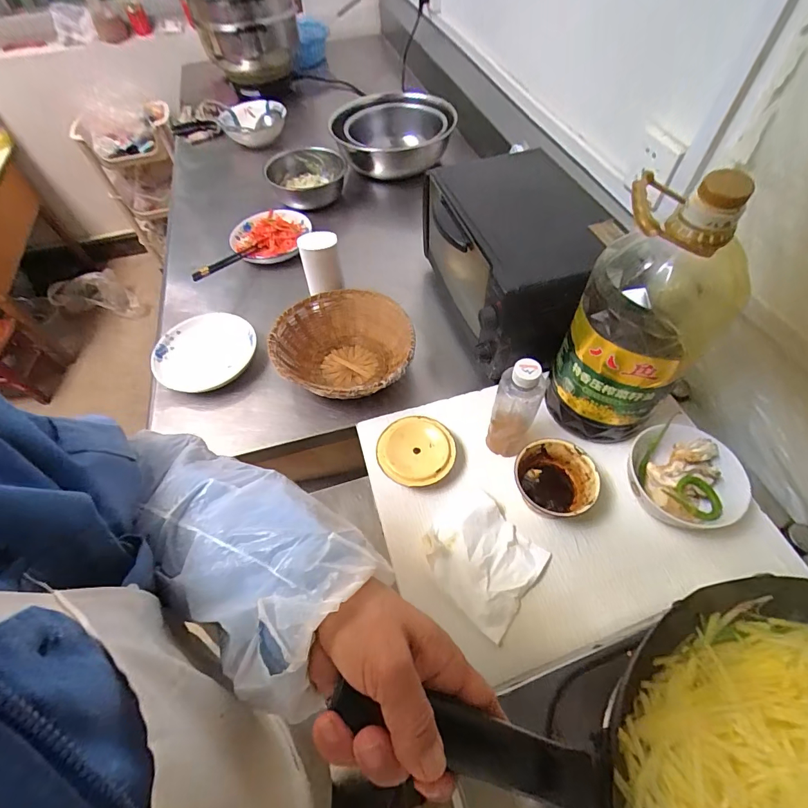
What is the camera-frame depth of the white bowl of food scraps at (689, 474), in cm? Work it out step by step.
Edges: (628, 474), (747, 475)
Physical size across the view ≈ 16.0 cm
Size in the image = √((747 - 628)² + (475 - 474)²) = 119 px
Focal length ≈ 410 px
Depth = focal length × physical size / size in the image = 410 × 16.0 / 119 = 55.1 cm
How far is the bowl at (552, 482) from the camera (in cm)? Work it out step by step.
Edges: (514, 478), (601, 478)
Physical size across the view ≈ 11.8 cm
Size in the image = 601 - 514 = 87 px
Depth = focal length × physical size / size in the image = 410 × 11.8 / 87 = 55.6 cm
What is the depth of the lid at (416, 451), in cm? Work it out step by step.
Edges: (375, 451), (457, 451)
Physical size across the view ≈ 11.9 cm
Size in the image = 457 - 375 = 82 px
Depth = focal length × physical size / size in the image = 410 × 11.9 / 82 = 59.5 cm
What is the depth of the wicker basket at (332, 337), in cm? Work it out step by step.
Edges: (267, 344), (415, 344)
Physical size across the view ≈ 25.9 cm
Size in the image = 415 - 267 = 148 px
Depth = focal length × physical size / size in the image = 410 × 25.9 / 148 = 71.8 cm
